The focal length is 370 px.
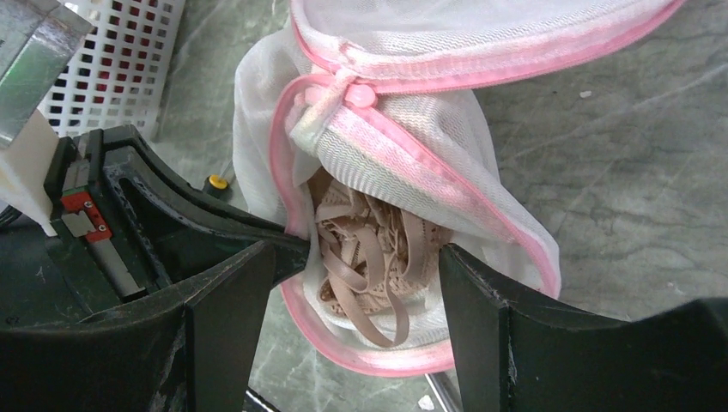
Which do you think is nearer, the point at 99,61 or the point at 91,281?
the point at 91,281

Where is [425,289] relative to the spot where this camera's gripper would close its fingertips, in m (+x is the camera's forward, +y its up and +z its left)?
(0.025, -0.021, -0.031)

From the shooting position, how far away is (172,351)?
74mm

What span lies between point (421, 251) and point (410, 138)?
5.5cm

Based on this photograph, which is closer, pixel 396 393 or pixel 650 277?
pixel 650 277

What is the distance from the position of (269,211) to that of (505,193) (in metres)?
0.146

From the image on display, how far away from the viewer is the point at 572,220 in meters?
0.168

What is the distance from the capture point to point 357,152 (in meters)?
0.136

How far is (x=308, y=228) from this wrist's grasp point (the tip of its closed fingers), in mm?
71

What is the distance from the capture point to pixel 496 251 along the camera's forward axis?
0.474 feet

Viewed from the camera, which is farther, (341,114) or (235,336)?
(341,114)

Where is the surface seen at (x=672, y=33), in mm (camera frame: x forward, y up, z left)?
(145, 67, -119)

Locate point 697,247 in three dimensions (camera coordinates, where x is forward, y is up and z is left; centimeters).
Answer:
(14.4, -1.7, -12.8)

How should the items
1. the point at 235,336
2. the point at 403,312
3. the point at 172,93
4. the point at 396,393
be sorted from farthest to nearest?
1. the point at 172,93
2. the point at 396,393
3. the point at 403,312
4. the point at 235,336

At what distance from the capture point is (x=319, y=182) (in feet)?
0.660

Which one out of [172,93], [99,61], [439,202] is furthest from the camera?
[172,93]

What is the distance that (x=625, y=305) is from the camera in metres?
0.158

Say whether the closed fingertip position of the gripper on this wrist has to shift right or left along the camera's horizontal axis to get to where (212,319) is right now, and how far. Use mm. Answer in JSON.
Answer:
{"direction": "left", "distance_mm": 33}

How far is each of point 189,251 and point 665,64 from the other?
0.218 metres

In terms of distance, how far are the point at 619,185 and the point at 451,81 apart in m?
0.091

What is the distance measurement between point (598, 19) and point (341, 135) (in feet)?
0.290

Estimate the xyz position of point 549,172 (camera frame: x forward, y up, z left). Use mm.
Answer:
(172, 15, -83)

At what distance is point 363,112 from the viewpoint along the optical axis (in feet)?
0.438

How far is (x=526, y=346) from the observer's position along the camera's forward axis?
66 millimetres

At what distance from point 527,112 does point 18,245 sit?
0.219 meters

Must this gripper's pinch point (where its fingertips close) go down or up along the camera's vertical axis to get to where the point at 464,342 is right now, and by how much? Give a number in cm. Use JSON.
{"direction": "down", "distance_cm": 2.2}

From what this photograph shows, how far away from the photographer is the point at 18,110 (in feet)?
0.338
